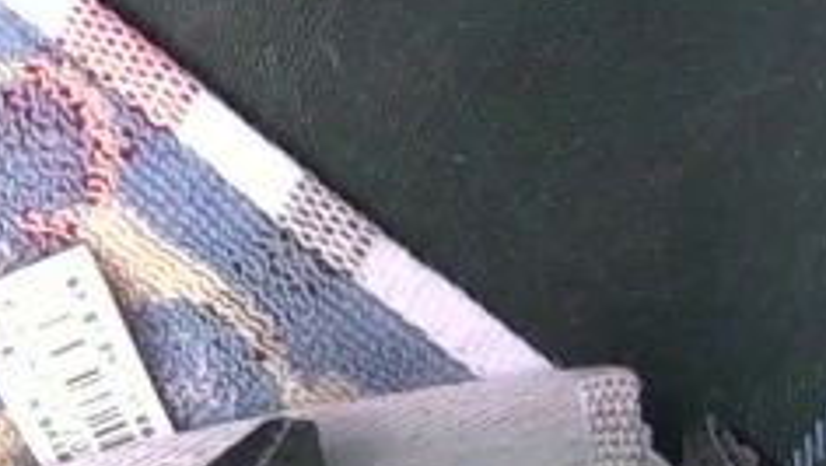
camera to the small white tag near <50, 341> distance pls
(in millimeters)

154 millimeters

